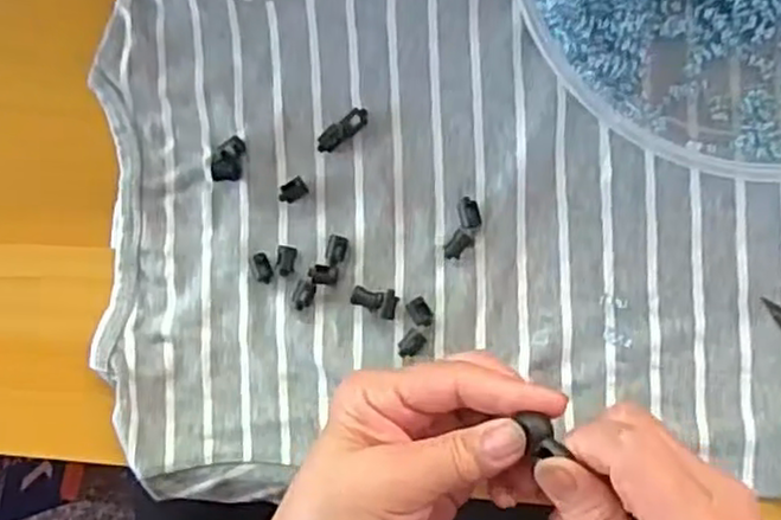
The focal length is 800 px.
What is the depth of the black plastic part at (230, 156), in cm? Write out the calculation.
Opposite edges: (232, 135), (232, 182)
Actual size ~ 2.3 cm
Apparent size = 182 - 135 = 47 px
Distance from the camera = focal length * actual size / apparent size = 800 * 2.3 / 47 = 39.1 cm
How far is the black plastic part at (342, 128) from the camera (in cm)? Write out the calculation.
Opposite edges: (317, 149), (368, 113)
Actual size ~ 3.0 cm
Apparent size = sqrt((368 - 317)**2 + (149 - 113)**2) = 62 px
Distance from the camera = focal length * actual size / apparent size = 800 * 3.0 / 62 = 38.7 cm
